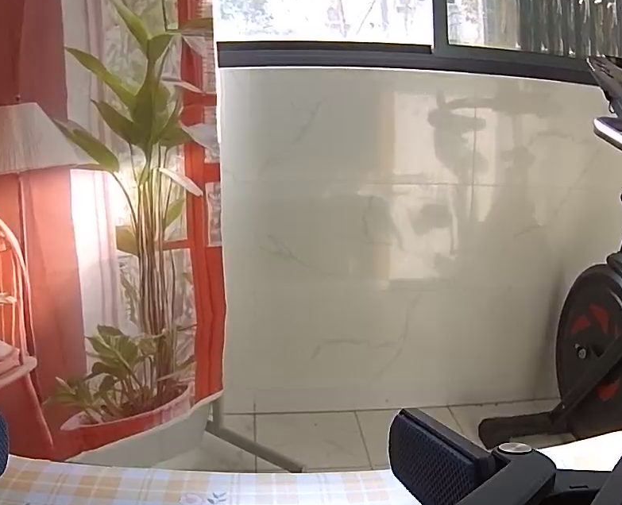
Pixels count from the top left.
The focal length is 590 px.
Need the farther of the surface at <142, 379> and the checked tablecloth at pixel <176, 491> from the camera.
The surface at <142, 379> lies farther out.
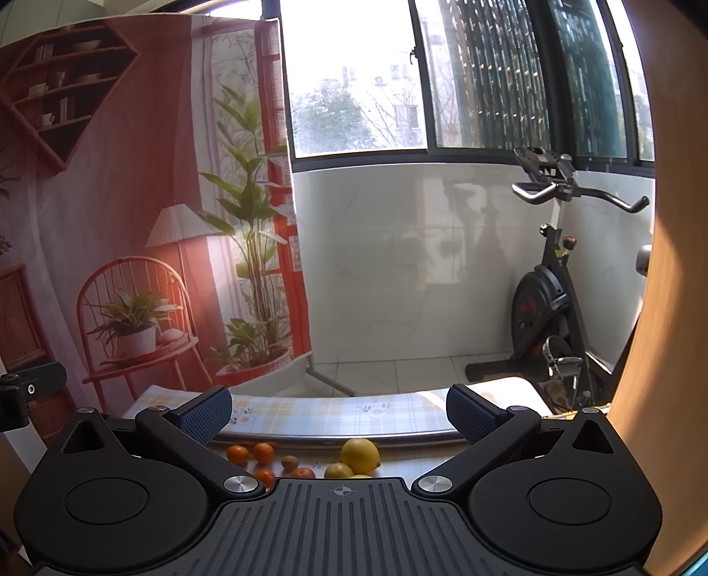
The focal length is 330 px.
Need the farther of the exercise bike at pixel <553, 301> and the large yellow lemon at pixel <359, 454> from the camera.
The exercise bike lies farther out.
